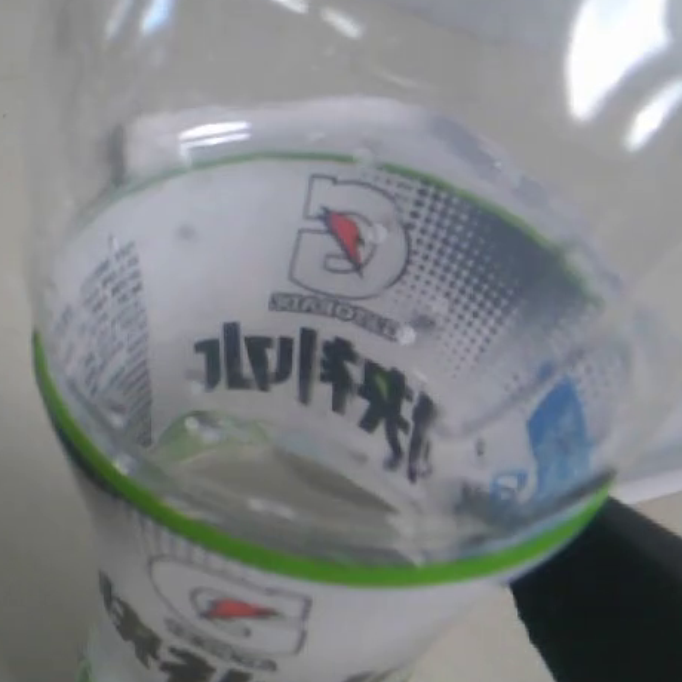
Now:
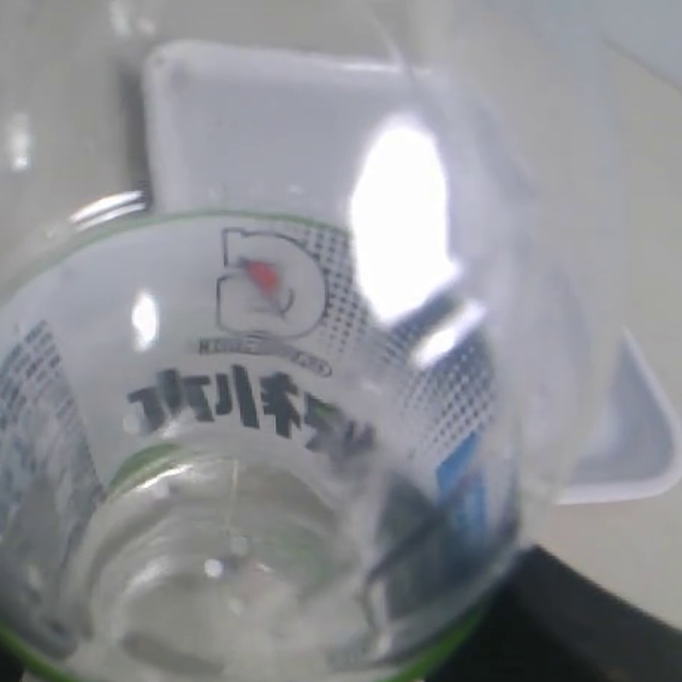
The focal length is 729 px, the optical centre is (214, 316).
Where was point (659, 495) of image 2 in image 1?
out of view
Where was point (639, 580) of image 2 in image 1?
out of view
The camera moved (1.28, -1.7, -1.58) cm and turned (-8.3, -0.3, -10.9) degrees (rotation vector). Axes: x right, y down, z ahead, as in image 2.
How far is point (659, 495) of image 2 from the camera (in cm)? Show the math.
Same point in image 1: out of view, so can't triangulate
Depth ≈ 26.9 cm
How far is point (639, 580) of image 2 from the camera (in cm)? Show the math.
Same point in image 1: out of view, so can't triangulate
Depth ≈ 24.8 cm
